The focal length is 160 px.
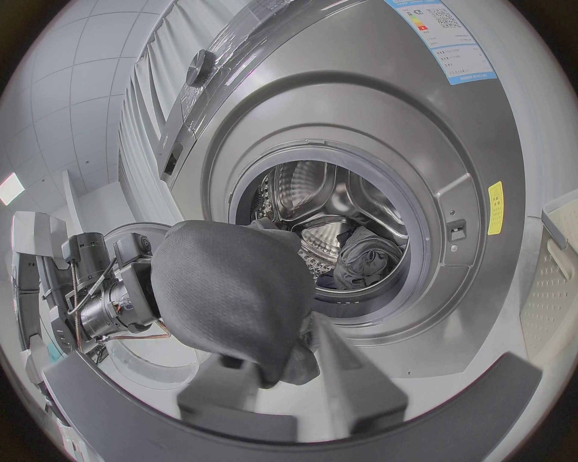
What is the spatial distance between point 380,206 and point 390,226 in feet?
0.217

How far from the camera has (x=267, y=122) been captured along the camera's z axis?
16.1 cm

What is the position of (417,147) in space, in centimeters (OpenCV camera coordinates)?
(11.6, -7.6, 10.5)

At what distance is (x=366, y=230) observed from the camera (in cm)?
38.7

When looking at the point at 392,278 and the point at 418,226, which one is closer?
the point at 418,226

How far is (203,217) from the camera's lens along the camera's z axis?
31.0 cm

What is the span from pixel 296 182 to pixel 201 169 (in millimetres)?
314

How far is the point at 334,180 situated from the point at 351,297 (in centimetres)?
30.8

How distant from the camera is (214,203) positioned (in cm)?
28.2

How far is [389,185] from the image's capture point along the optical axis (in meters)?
0.132

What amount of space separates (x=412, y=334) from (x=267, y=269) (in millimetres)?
287

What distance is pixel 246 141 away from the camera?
187 millimetres

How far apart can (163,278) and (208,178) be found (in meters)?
0.218

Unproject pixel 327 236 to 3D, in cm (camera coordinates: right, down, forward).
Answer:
(13.4, 2.1, 54.1)

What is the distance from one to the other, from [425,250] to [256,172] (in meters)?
0.228

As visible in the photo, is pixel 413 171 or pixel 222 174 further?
pixel 222 174

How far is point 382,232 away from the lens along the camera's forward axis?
0.411 m

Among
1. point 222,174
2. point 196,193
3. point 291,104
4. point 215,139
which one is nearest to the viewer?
point 291,104

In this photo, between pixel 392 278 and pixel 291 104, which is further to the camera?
pixel 392 278

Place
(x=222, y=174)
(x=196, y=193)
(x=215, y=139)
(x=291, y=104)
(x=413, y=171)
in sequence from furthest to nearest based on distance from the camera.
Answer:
1. (x=196, y=193)
2. (x=222, y=174)
3. (x=215, y=139)
4. (x=291, y=104)
5. (x=413, y=171)

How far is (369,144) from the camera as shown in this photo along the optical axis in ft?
0.419

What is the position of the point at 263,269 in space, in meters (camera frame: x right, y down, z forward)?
(-0.016, 0.025, 0.097)

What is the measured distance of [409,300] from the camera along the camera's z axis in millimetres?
174
